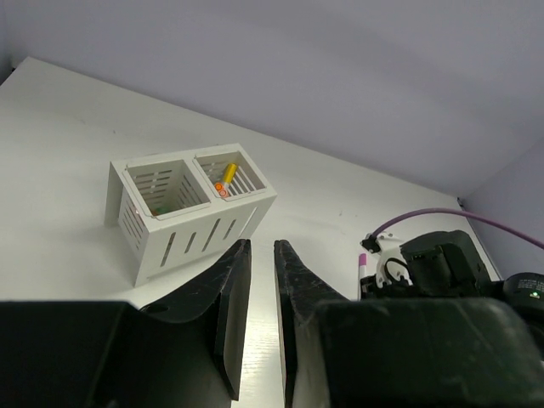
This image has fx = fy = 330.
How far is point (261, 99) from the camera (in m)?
0.729
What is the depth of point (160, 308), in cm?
7.4
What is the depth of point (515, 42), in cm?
67.4
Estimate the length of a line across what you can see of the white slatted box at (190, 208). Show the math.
Real span ≈ 15.3 cm
Edge pixels: (168, 153), (209, 254)
Span in the image = √((209 − 168)² + (254 − 153)²) = 109 px
